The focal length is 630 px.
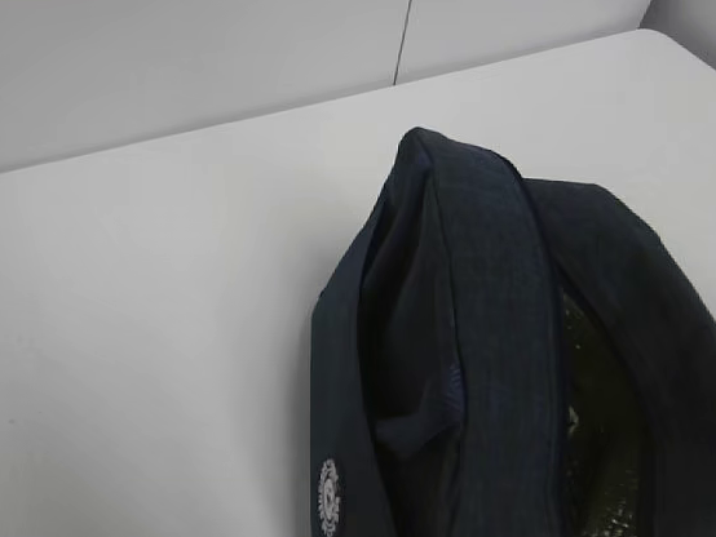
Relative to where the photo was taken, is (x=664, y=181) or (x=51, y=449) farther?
(x=664, y=181)

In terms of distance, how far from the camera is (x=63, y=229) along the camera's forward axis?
1.547 ft

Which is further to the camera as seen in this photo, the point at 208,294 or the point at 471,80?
the point at 471,80

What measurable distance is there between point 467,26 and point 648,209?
0.256 meters

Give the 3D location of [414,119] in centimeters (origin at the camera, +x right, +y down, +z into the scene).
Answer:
(5.2, -13.7, 57.8)

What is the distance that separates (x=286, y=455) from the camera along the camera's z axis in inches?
15.75

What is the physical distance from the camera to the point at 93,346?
42.6 cm

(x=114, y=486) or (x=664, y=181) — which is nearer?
(x=114, y=486)

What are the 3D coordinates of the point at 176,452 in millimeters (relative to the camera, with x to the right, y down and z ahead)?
(-110, 112, 396)

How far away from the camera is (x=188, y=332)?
43.5cm

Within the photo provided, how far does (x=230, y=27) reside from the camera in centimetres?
50.8

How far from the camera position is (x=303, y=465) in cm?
39.8

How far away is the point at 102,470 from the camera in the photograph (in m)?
0.389

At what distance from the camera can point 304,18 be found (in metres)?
0.535

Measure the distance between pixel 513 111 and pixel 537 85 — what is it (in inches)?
1.94

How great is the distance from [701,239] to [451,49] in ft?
0.993

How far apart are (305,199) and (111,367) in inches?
7.42
